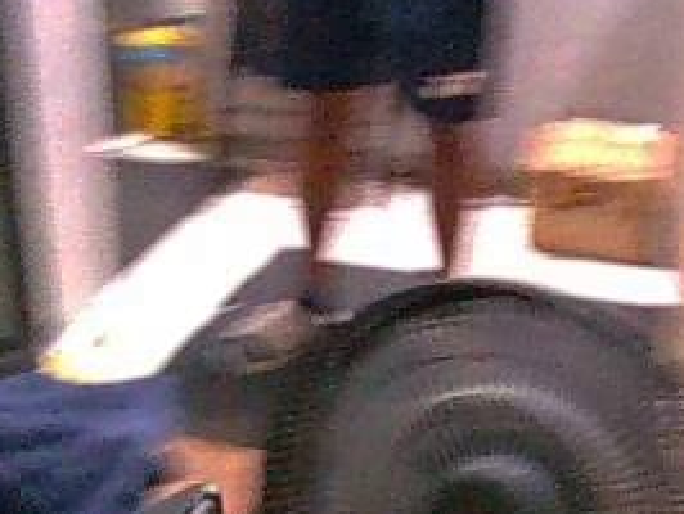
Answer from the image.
How far is point (x=682, y=427) from me, looking through this camera?
A) 98.0 centimeters
B) 64.6 centimeters
C) 42.6 centimeters
Answer: B)
I need to know: is point (x=158, y=404) over 100 centimeters from the camera?
A) Yes
B) No
Answer: B)
What depth does the camera see point (x=487, y=471) at?
A) 169.5 centimeters
B) 108.1 centimeters
C) 44.0 centimeters
D) 69.0 centimeters
Answer: D)
distance camera point (x=613, y=340)
A) 17.0 centimeters
B) 65.1 centimeters
C) 33.3 centimeters
Answer: B)
depth from camera for point (x=543, y=330)
A) 43.4 centimeters
B) 102.7 centimeters
C) 28.2 centimeters
D) 66.7 centimeters
Answer: D)
What's the spatial distance between point (x=158, y=404) and point (x=376, y=456)?
A) 5.2 centimeters
B) 9.0 centimeters
C) 15.4 centimeters
Answer: C)
If I'm looking through this camera, how far away is point (x=376, y=456)?
A) 72.1 centimeters
B) 105.2 centimeters
C) 153.7 centimeters
Answer: A)
is point (x=639, y=394) further away than 100 centimeters from cam
A) Yes
B) No
Answer: B)
